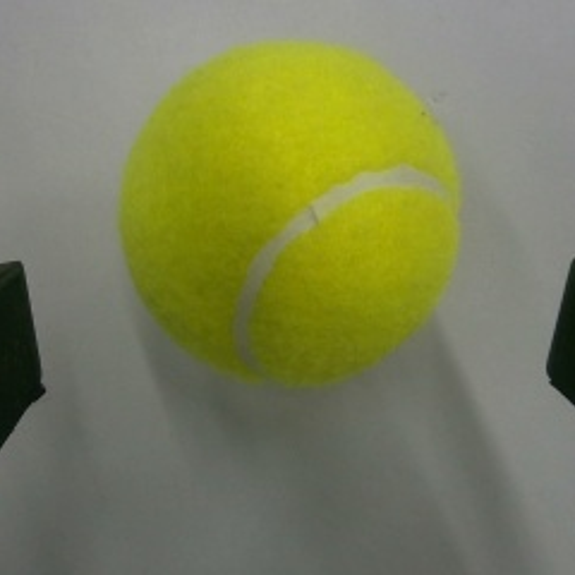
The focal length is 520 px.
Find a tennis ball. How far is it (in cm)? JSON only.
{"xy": [293, 183], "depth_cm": 7.6}
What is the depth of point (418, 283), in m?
0.085
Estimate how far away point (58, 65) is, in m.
0.155
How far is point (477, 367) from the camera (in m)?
0.133
